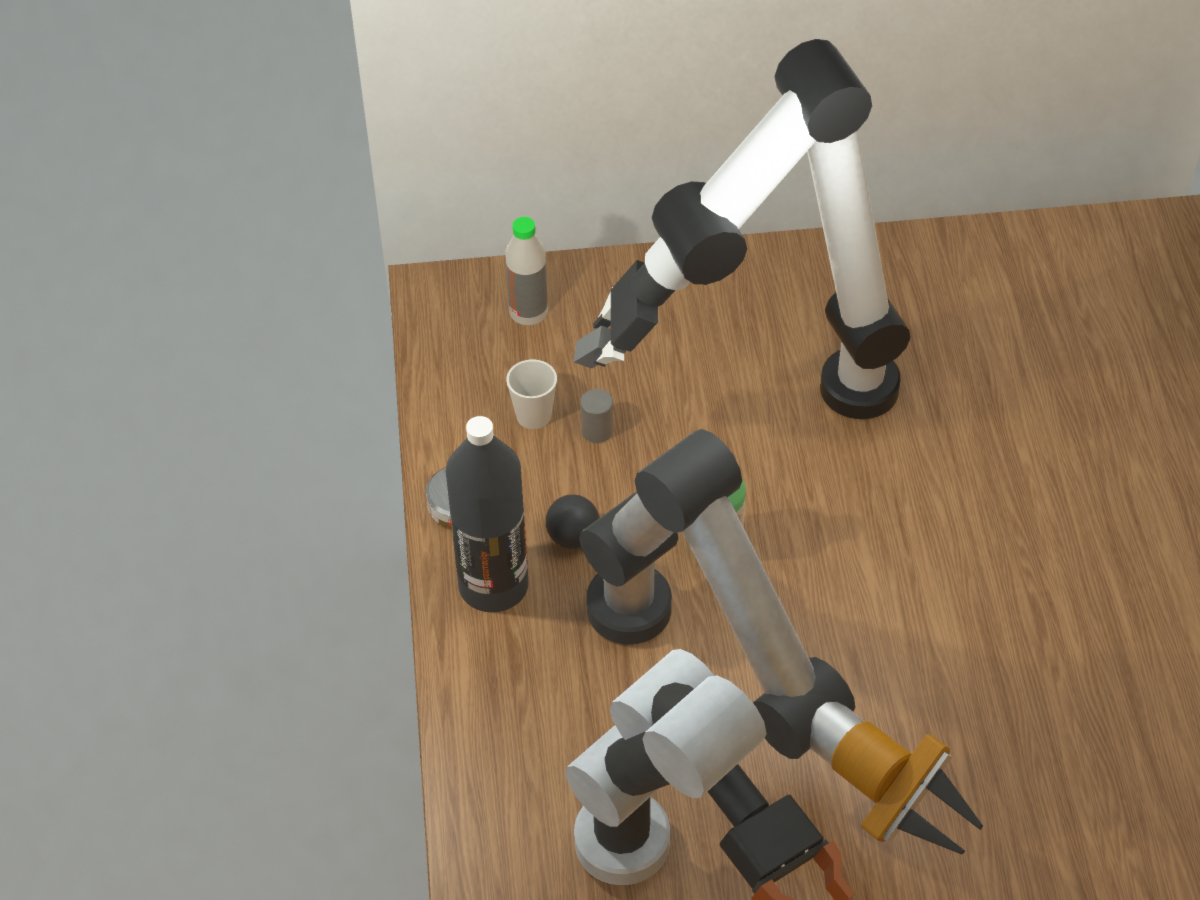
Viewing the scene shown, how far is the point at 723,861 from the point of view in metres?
2.503

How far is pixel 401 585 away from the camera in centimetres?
378.5

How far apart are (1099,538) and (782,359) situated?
0.490m

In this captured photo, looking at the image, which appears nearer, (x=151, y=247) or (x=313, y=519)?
(x=313, y=519)

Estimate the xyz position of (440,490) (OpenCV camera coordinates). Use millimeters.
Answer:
(-203, 52, 2796)

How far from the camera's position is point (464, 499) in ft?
8.361

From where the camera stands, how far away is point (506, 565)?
2.652 meters

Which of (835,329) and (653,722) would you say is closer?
(653,722)

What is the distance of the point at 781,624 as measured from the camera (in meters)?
2.419

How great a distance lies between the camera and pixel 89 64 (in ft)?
15.187

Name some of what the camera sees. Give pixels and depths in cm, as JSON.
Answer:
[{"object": "block", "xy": [591, 346], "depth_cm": 263.3}, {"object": "bottle", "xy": [487, 520], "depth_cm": 257.1}]

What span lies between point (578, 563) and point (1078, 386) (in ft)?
2.376

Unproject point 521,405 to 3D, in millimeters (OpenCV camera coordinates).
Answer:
(-102, -58, 2857)

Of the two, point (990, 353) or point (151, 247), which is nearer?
point (990, 353)

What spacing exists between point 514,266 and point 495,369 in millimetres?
143

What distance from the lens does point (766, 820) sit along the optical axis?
2.227 m

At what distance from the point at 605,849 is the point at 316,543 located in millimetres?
1485

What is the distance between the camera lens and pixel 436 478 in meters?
2.808
